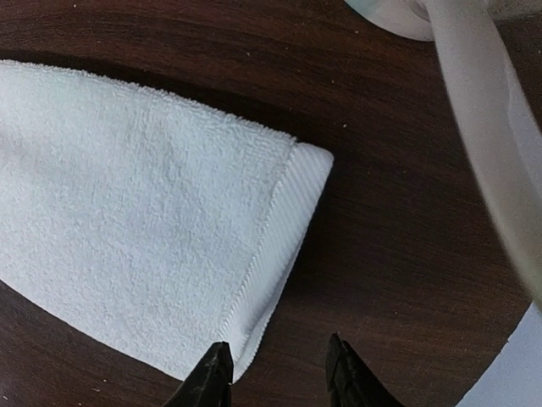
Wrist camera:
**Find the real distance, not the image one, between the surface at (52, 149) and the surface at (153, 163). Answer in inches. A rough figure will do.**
About 2 in.

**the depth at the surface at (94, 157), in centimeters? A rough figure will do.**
About 10 cm.

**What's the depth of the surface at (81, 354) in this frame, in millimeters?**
About 130 mm.

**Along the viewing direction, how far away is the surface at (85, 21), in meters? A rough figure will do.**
About 0.09 m.

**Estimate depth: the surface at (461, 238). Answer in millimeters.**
About 108 mm.

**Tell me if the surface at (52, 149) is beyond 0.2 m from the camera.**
No.

